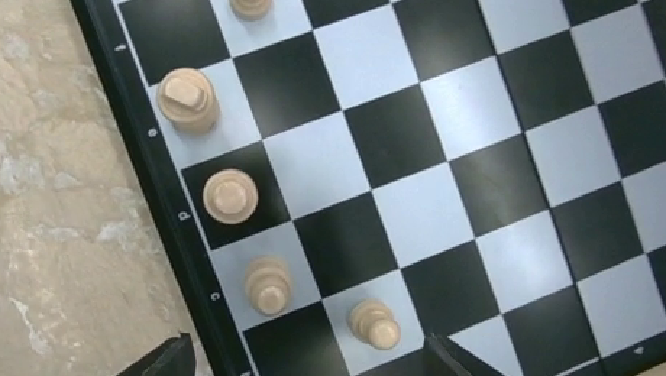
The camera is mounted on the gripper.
### Tell me if the point at 495,297 is nearer to the camera than 300 mm. True or false?
true

### Range to the point at 71,126? I need it in millimeters.
237 mm

### If I'm looking through this camera, how far away is the point at 5,74? I need it in millimeters.
233 mm

### Can you tell how far the point at 482,188 is from the camera? I need it in millimeters.
244 mm

### Work out how far the point at 60,182 is from the point at 71,126. I need it in millimeters.
22 mm

### distance from the point at 5,74 to the point at 546,175? I need it in millimeters.
211 mm

### What's the length of the vector from the point at 482,188 to the point at 495,297? I need it in millimeters.
42 mm

### What depth would a depth sensor at the camera report for the point at 60,182? I need it in millimeters.
236 mm

